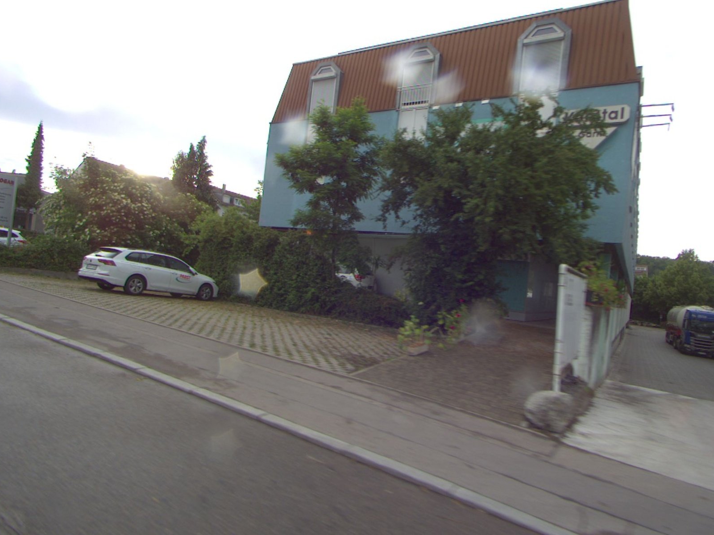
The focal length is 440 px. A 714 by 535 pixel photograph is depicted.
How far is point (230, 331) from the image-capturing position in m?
9.19

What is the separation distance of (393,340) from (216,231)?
10.4m

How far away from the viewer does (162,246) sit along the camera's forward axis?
2153cm

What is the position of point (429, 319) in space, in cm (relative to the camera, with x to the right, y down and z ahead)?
(215, 148, 1291)

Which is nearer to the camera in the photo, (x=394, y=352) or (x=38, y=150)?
(x=394, y=352)

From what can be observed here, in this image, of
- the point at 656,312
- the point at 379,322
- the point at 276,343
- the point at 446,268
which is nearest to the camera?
the point at 276,343

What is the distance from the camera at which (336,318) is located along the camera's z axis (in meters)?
14.6

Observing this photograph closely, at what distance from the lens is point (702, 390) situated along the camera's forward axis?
13.7 meters

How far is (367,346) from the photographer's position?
946 centimetres

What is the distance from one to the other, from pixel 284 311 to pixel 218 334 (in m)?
7.14

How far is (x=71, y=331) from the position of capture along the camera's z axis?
24.8 ft

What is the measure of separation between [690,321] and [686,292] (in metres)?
36.4

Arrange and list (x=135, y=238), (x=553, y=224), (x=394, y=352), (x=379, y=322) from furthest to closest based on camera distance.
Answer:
(x=135, y=238)
(x=379, y=322)
(x=553, y=224)
(x=394, y=352)

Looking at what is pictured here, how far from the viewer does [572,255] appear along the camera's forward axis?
9.33 metres

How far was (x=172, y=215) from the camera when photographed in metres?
22.4

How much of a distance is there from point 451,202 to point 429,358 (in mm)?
5066

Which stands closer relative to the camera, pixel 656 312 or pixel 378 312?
pixel 378 312

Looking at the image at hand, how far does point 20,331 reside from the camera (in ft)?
23.8

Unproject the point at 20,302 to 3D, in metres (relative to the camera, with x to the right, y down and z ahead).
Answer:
(-7.25, 0.74, 9.94)

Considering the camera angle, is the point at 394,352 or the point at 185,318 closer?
the point at 394,352

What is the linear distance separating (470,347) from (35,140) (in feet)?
170

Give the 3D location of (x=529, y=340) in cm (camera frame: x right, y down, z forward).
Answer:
(417, 170, 1033)

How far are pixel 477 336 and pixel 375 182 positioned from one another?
22.8 feet
